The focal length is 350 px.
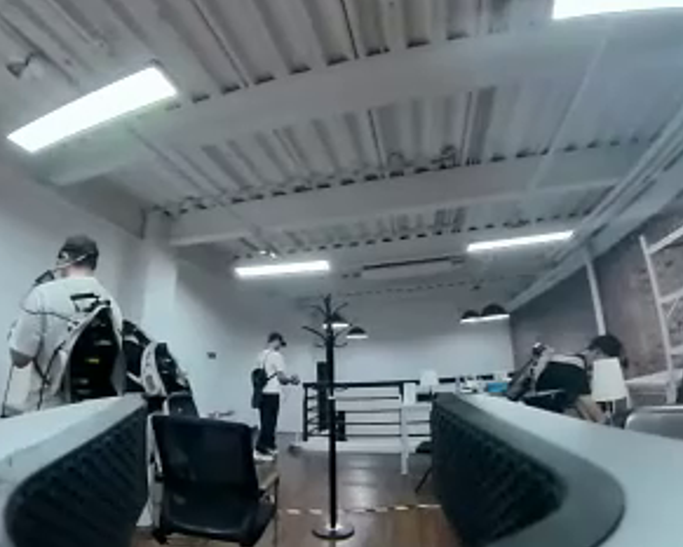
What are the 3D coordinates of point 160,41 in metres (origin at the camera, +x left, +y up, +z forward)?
(1.002, 1.313, 1.579)

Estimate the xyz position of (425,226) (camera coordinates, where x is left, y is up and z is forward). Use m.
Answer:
(-1.135, 0.613, 4.694)

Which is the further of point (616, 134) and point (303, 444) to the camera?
point (303, 444)

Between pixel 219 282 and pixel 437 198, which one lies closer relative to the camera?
pixel 437 198

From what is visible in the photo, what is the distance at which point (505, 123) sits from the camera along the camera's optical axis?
8.616 feet

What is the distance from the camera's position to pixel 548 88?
2222 mm

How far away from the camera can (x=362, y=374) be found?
545.8 cm

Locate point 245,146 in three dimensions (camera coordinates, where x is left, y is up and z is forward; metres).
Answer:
(0.782, 1.043, 2.710)

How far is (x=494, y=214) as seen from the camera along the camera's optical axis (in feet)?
14.634

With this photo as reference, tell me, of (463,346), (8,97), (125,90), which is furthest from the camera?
(463,346)

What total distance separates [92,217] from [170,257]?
41.39 inches

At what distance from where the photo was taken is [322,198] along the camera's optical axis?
3448mm

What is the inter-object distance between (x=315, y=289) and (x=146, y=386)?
379.6 centimetres

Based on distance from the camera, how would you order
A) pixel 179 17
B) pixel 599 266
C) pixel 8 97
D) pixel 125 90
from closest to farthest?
1. pixel 125 90
2. pixel 179 17
3. pixel 8 97
4. pixel 599 266

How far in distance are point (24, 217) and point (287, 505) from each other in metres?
3.198

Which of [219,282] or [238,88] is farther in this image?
[219,282]

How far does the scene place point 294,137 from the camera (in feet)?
8.706

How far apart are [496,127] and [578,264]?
10.558ft

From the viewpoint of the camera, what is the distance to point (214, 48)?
5.591 feet

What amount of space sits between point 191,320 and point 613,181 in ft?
16.496

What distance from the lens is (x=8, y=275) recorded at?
2.024 m

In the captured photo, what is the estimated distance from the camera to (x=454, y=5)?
5.152 ft

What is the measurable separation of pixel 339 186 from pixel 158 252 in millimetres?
2107
